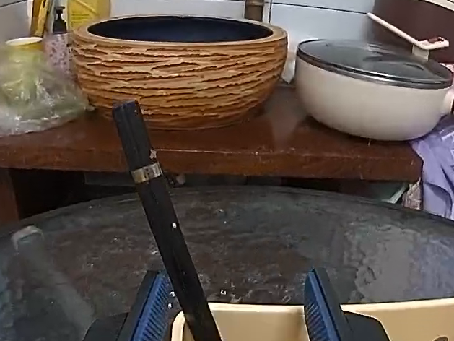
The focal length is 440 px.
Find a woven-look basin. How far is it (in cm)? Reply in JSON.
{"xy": [179, 68], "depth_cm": 61.2}
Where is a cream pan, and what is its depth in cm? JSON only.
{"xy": [372, 102], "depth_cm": 64.4}
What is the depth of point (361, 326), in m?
0.092
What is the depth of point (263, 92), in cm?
71.7
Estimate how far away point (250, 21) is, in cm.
89.4
